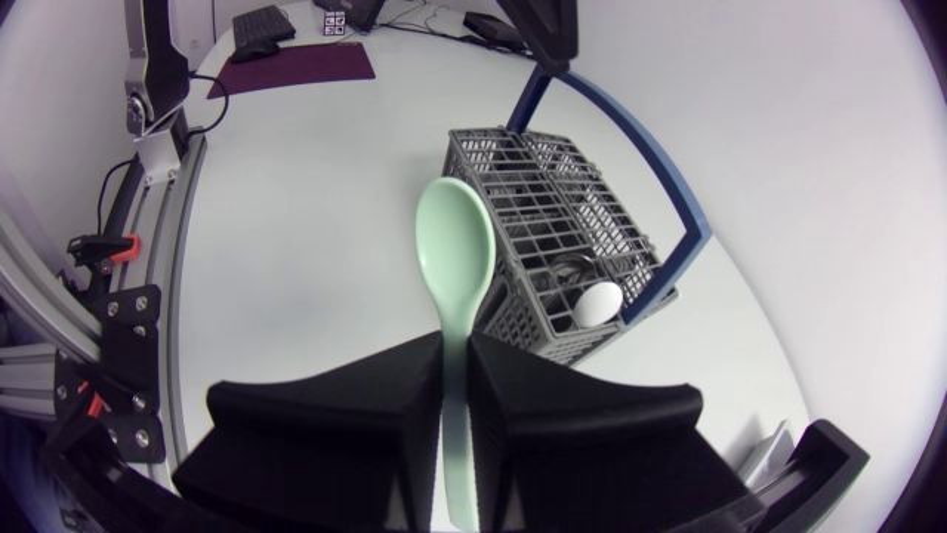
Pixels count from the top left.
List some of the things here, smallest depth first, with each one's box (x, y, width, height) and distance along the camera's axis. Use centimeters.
- gray cutlery basket: [444, 127, 217, 239], 26.4 cm
- black computer mouse: [229, 40, 52, 24], 56.7 cm
- maroon mat: [207, 43, 169, 56], 62.7 cm
- black keyboard: [232, 6, 64, 43], 70.1 cm

